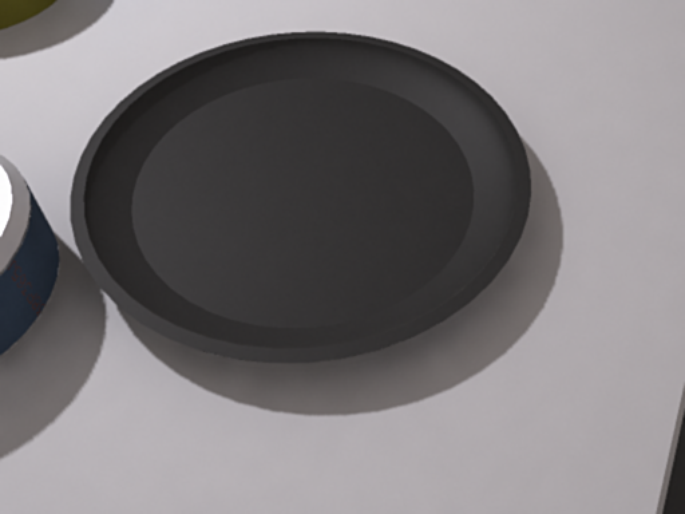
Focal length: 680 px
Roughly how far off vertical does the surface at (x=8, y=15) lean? Around 0 deg
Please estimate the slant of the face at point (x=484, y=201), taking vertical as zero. Around 61 deg
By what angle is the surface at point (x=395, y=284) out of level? Around 0 deg
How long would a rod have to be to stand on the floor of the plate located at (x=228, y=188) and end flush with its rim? Around 1 centimetre
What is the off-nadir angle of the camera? Around 38 deg
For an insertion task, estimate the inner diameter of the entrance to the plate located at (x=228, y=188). Around 15 centimetres
